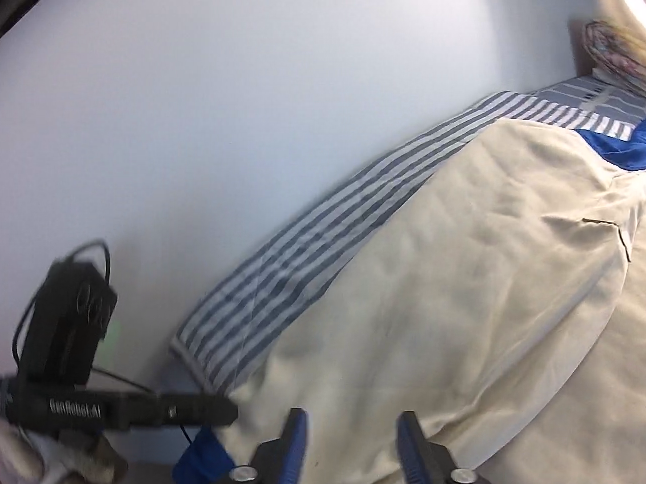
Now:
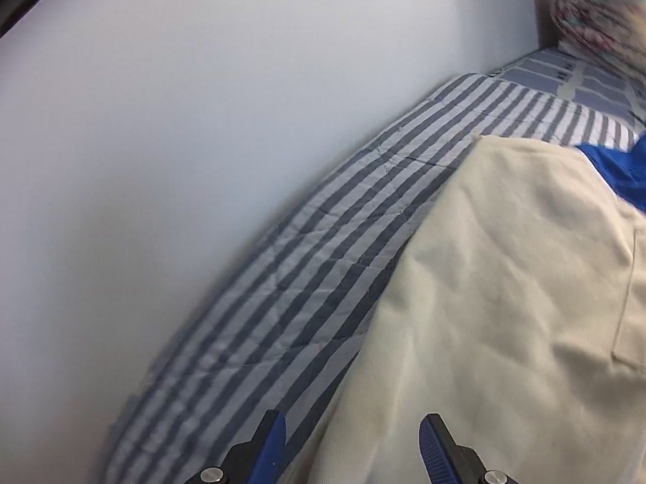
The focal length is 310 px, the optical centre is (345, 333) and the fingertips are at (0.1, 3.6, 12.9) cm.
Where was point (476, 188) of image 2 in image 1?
[489, 142]
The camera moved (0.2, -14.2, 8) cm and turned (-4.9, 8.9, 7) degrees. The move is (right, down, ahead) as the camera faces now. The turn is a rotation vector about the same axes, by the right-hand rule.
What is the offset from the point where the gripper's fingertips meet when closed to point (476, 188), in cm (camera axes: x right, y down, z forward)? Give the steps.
Same point in image 1: (489, 142)
Lens distortion: too large to triangulate
Depth by eye ≈ 16.8 cm
Right of the camera ≈ 8.2 cm
Down from the camera ≈ -9.2 cm
Offset = (right, down, depth) − fingertips = (8.2, -9.2, 16.8) − (0.1, 3.6, 12.9) = (8.1, -12.8, 3.9) cm
Would closing now pinch that exact spot? no
